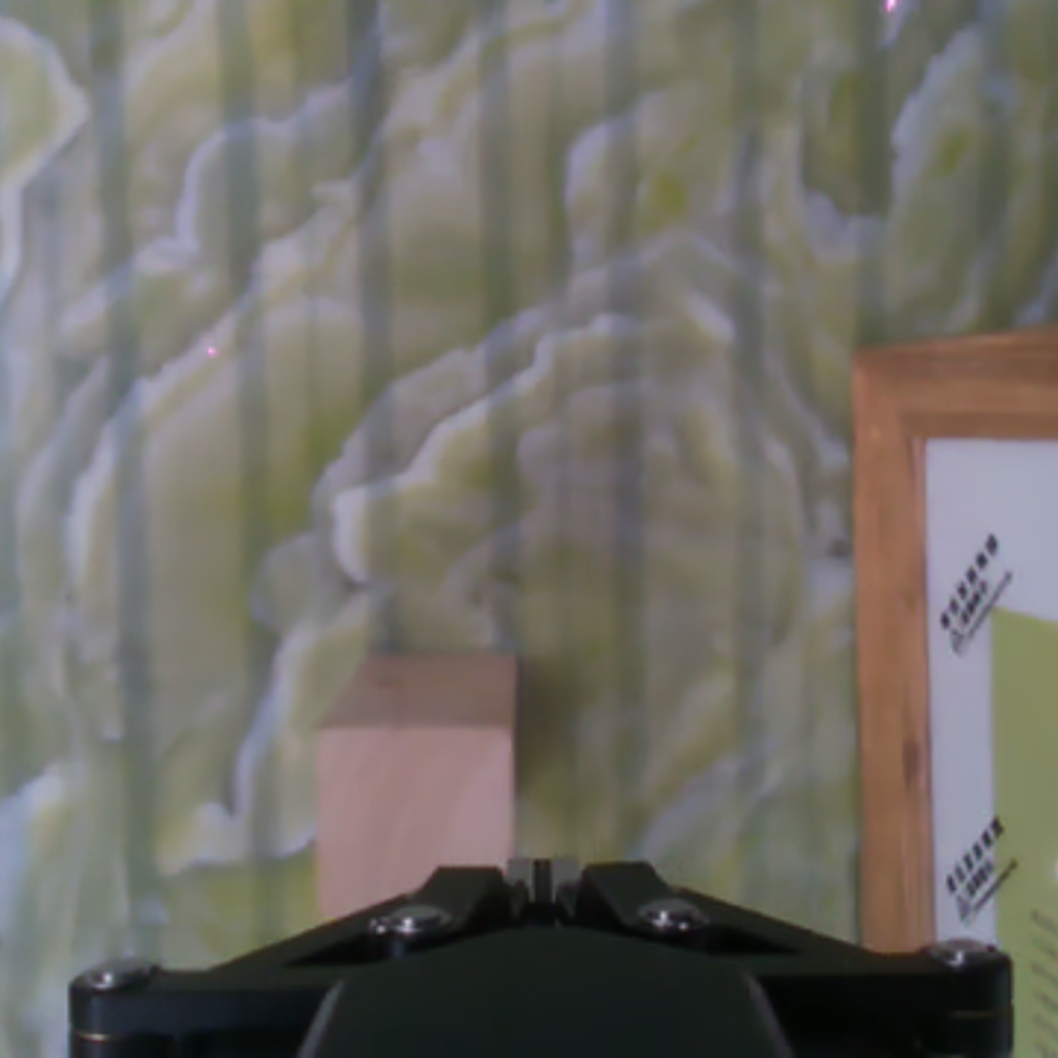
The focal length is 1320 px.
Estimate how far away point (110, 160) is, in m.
0.416
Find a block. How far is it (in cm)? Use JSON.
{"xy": [415, 753], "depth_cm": 33.4}
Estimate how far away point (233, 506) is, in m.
0.426
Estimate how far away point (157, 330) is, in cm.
42.1
